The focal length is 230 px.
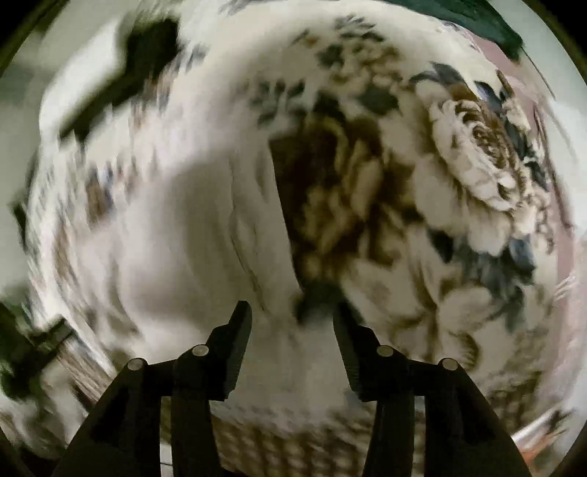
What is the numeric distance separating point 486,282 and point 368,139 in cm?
18.2

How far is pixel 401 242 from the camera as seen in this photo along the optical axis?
0.587 ft

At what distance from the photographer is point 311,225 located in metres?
0.196

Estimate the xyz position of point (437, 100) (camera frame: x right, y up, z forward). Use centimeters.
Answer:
(16.1, 16.5, 17.3)

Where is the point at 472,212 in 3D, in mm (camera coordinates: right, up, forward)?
(172, 34, 165)

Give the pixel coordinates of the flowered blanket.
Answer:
[477,147]

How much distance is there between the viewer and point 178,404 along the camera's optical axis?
4.3cm

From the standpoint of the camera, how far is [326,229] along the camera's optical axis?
0.633 ft

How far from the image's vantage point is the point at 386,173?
18.4cm

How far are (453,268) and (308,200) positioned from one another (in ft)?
0.484

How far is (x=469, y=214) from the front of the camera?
0.544 feet

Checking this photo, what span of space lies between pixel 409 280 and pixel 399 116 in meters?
0.161

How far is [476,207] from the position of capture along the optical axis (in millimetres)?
164

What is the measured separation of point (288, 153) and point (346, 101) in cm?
8.6

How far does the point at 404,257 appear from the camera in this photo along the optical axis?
17.7cm
